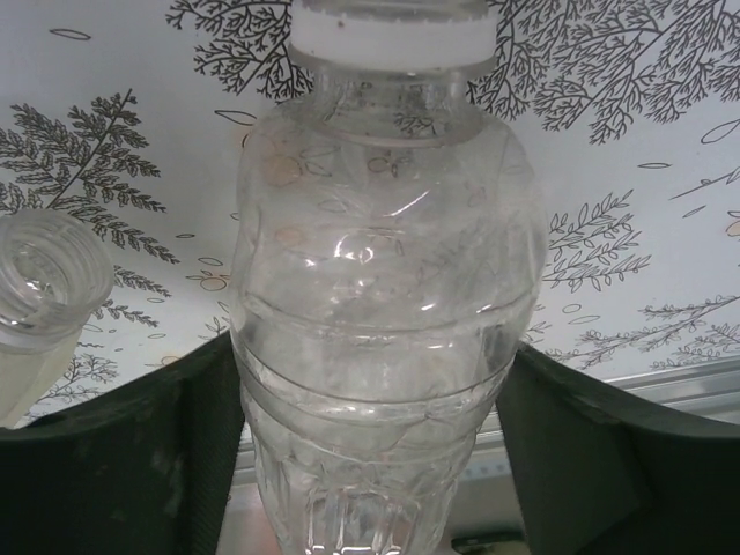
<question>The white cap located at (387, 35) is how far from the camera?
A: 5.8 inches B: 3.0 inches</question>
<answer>B</answer>
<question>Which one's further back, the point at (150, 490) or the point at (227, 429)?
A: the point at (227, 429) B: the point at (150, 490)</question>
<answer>A</answer>
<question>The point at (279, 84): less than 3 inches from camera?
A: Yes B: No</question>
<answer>B</answer>
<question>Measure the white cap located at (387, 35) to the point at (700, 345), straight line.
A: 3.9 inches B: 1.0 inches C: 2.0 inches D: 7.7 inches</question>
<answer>D</answer>
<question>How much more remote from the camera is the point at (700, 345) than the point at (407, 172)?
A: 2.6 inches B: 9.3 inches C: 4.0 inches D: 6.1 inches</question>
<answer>C</answer>
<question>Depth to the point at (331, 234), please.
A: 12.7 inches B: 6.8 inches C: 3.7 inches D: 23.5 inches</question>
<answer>C</answer>
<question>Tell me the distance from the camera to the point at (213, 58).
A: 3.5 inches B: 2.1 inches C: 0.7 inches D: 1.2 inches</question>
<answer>A</answer>
